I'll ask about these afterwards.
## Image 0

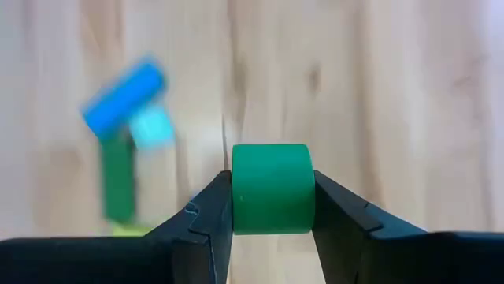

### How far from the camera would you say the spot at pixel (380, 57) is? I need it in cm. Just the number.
23

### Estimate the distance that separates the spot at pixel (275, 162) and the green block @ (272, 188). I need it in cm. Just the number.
1

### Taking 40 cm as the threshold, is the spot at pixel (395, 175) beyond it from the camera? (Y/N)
N

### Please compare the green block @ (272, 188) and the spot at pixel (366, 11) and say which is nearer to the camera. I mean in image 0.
green block @ (272, 188)

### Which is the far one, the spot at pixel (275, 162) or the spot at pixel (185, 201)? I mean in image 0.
spot at pixel (185, 201)

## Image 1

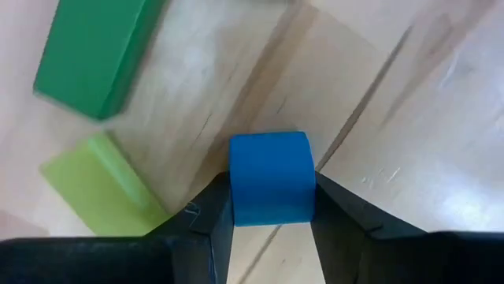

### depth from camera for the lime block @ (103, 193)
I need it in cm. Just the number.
10

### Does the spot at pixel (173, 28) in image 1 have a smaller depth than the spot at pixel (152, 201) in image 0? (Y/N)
Y

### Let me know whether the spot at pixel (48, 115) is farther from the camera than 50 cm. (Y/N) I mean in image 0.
N

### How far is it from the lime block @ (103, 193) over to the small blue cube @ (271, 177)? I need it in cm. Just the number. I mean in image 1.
6

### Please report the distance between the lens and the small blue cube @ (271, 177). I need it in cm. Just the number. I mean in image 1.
9

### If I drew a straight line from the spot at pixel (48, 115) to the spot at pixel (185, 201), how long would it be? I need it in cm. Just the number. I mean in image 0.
15

